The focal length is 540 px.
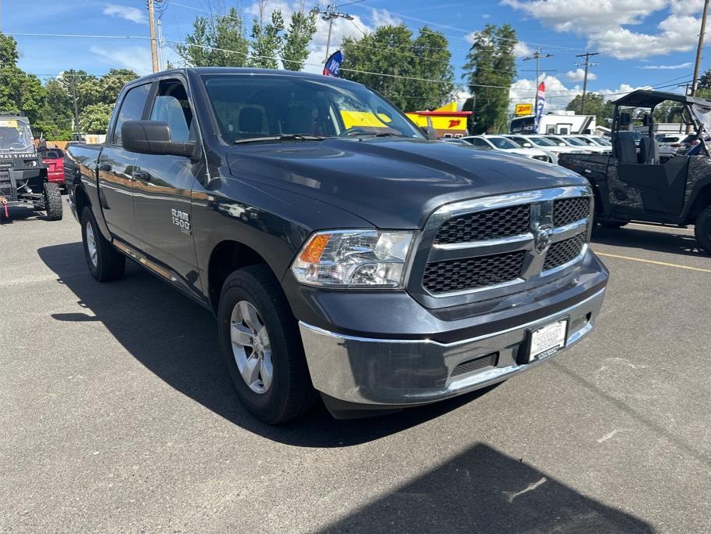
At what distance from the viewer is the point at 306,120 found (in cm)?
366

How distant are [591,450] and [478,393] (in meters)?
0.74

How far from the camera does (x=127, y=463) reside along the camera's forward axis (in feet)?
8.65

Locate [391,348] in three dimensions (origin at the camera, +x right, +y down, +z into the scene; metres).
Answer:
(0.15, 0.33, 2.23)

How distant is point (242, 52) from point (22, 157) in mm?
37036

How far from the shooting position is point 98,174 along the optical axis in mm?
5091

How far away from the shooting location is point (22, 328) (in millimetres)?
4572

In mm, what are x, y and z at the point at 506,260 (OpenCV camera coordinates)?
(705, -31, 2542)

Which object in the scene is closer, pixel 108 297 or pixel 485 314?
pixel 485 314

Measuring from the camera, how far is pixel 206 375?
361 cm

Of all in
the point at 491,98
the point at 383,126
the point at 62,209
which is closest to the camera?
the point at 383,126

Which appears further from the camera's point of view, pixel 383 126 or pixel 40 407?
pixel 383 126

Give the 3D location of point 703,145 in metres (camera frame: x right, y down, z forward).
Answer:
(4.78, -1.67, 7.47)

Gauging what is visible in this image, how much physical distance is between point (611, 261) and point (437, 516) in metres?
5.60

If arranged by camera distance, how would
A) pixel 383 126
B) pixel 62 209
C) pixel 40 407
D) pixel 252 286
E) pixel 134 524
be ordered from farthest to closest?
pixel 62 209
pixel 383 126
pixel 40 407
pixel 252 286
pixel 134 524

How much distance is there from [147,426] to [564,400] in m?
2.39

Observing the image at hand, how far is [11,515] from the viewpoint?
2.29 meters

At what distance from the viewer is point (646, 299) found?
17.2 feet

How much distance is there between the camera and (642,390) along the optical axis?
3.35 meters

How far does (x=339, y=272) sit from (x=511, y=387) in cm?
168

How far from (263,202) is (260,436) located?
1225mm

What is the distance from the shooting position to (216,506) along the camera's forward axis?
7.65 ft

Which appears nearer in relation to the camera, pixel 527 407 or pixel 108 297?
pixel 527 407
